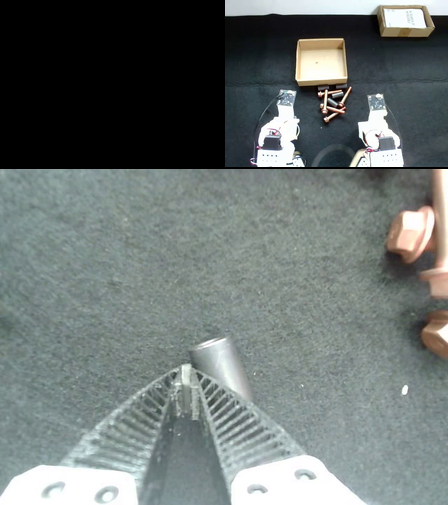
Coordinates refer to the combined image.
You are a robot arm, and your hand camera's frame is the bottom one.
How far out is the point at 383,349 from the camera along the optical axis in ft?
0.442

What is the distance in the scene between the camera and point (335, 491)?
7.3cm

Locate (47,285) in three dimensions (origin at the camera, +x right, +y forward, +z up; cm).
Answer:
(-6.7, 12.7, 1.8)

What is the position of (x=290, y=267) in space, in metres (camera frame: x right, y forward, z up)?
(0.031, 0.132, 0.027)

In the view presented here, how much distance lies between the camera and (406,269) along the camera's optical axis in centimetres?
13.5

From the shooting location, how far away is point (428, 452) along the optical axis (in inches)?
5.32

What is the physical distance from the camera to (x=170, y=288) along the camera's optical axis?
0.129 meters

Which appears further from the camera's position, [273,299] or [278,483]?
[273,299]

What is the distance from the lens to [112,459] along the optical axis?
8.3cm

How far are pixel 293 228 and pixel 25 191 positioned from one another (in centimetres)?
10.8

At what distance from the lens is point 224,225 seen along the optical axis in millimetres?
130

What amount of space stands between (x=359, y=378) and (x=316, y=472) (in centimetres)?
6.8

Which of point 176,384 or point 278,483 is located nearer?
point 278,483

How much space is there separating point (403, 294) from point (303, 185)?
6.2 cm

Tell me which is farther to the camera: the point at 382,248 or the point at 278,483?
the point at 382,248

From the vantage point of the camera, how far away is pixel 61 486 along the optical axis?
2.85 inches

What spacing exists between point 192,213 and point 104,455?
94 millimetres

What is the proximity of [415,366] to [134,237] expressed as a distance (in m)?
0.128

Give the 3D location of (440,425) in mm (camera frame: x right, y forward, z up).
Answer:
(95, 136, -40)

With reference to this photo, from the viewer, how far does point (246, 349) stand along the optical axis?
13.2 centimetres
